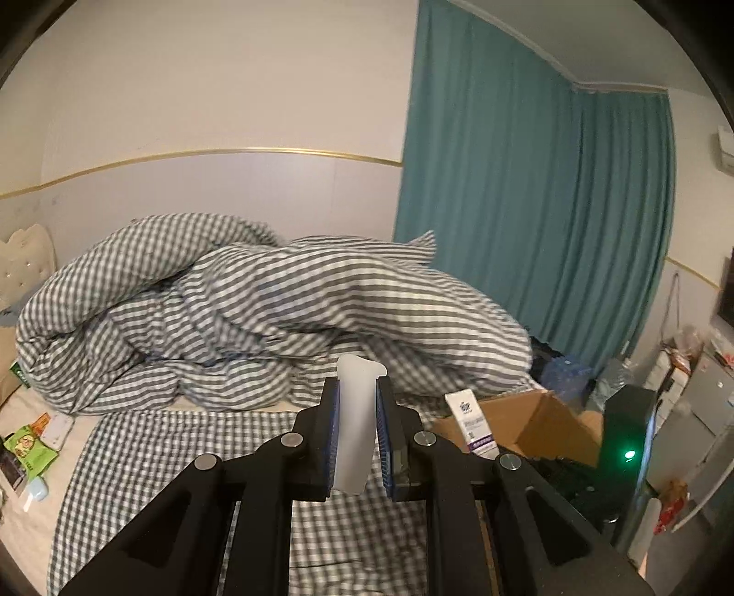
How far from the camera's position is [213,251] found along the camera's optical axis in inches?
21.08

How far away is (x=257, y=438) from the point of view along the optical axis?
0.48 m

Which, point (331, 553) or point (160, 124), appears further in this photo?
point (160, 124)

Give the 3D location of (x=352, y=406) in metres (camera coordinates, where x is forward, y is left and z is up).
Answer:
(0.127, 0.002, -0.043)

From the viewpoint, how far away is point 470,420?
0.22m

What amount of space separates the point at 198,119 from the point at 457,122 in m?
1.35

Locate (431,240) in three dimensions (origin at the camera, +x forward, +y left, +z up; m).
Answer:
(1.072, -0.297, 0.291)

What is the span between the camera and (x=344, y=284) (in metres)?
0.46

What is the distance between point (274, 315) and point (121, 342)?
13.76 inches

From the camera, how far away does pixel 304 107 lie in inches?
40.38

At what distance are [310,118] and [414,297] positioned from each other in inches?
43.51

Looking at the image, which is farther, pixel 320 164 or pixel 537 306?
pixel 537 306

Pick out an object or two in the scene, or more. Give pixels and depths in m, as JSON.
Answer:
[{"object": "pale flat strip", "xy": [354, 412], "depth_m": 0.125}]

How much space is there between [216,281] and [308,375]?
0.26 meters

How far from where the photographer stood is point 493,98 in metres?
1.22

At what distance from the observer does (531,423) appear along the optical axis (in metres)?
0.45

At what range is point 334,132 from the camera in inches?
44.16

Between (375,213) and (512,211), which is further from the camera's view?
(512,211)
